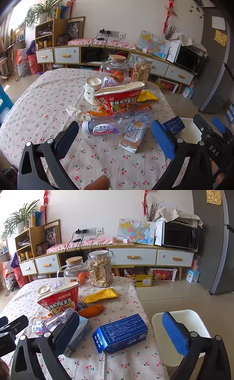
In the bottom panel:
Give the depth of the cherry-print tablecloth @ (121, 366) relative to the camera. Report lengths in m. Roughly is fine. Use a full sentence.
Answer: The camera sees the cherry-print tablecloth @ (121, 366) at a depth of 0.17 metres.
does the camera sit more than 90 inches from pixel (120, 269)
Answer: No
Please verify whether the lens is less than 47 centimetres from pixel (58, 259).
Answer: No
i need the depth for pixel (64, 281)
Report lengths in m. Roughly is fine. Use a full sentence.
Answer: From the viewpoint of this photo, pixel (64, 281) is 0.51 metres away.
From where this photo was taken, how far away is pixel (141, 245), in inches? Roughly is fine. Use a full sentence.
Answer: Relative to the camera, pixel (141, 245) sits at a depth of 37 inches.
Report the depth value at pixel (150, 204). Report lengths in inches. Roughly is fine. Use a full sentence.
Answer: In this image, the depth of pixel (150, 204) is roughly 33 inches.
